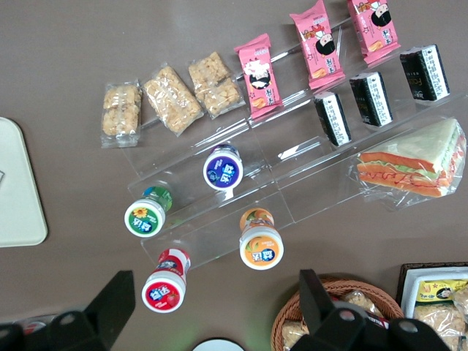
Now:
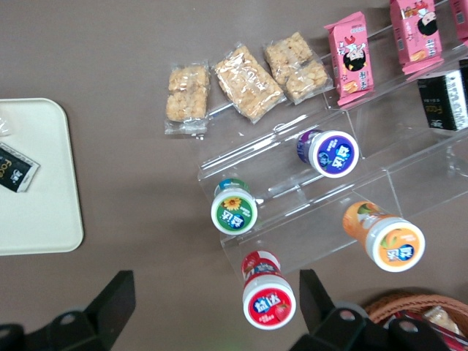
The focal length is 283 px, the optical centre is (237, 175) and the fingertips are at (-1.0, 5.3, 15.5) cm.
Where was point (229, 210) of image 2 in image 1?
[139, 218]
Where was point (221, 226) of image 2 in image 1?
[134, 230]
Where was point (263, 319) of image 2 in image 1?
[158, 305]
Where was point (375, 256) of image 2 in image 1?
[243, 258]
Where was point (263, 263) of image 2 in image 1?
[168, 260]
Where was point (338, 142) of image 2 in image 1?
[223, 162]
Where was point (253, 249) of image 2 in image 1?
[167, 247]
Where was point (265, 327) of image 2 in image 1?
[160, 311]
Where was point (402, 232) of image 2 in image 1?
[262, 239]
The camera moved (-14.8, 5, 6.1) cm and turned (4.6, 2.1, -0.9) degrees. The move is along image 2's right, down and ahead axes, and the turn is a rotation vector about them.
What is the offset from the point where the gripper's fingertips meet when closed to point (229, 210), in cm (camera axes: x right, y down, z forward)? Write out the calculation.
Match in image 1: (139, 218)
Lens distortion: small
Without the rotation = (139, 218) rotated by (-4.6, -2.1, 0.9) degrees = (125, 241)
Disparity in x = 125 − 229 = -104 px
Pixels from centre = 125 − 237 = -112 px
Depth = (focal length × move right − pixels from centre × move ahead) ÷ disparity = (283 × (-14.8) − (-112) × 6.1) ÷ (-104) = (-4188.4 − (-683.2)) ÷ (-104) = -3505.2 ÷ (-104) = 33.7 cm
Right of the camera = (x − centre x) × depth ÷ focal length = (229 − 237) × 33.7 ÷ 283 = -1.0 cm
Down from the camera = (y − centre y) × depth ÷ focal length = (210 − 175) × 33.7 ÷ 283 = 4.2 cm
Offset = (right, down, depth) − fingertips = (-1.0, 4.2, 33.7) − (-1.0, 5.3, 15.5) = (0.0, -1.1, 18.2) cm
Would the fingertips close on that exact spot? no
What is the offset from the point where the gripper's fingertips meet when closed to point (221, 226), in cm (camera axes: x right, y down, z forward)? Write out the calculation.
Match in image 1: (134, 230)
Lens distortion: small
Without the rotation = (134, 230) rotated by (-4.6, -2.1, 0.9) degrees = (119, 253)
Disparity in x = 119 − 221 = -102 px
Pixels from centre = 119 − 237 = -118 px
Depth = (focal length × move right − pixels from centre × move ahead) ÷ disparity = (283 × (-14.8) − (-118) × 6.1) ÷ (-102) = (-4188.4 − (-719.8)) ÷ (-102) = -3468.6 ÷ (-102) = 34.0 cm
Right of the camera = (x − centre x) × depth ÷ focal length = (221 − 237) × 34.0 ÷ 283 = -1.9 cm
Down from the camera = (y − centre y) × depth ÷ focal length = (226 − 175) × 34.0 ÷ 283 = 6.1 cm
Offset = (right, down, depth) − fingertips = (-1.9, 6.1, 34.0) − (-1.0, 5.3, 15.5) = (-0.9, 0.8, 18.5) cm
Would the fingertips close on that exact spot? no
